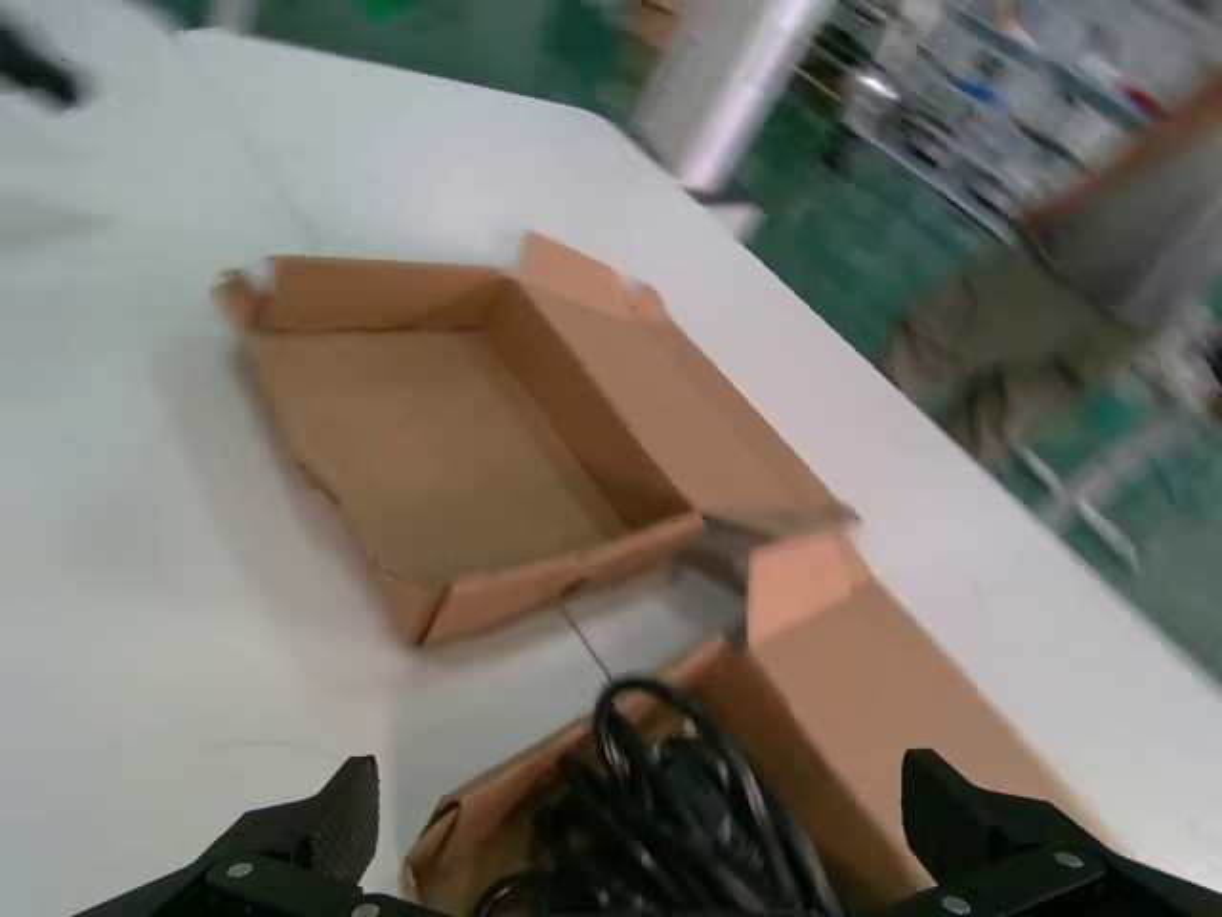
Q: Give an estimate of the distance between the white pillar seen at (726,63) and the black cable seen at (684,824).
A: 84.3in
